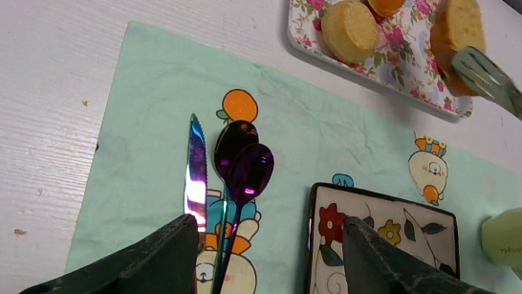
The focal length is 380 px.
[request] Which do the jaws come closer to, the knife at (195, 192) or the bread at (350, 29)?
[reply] The knife
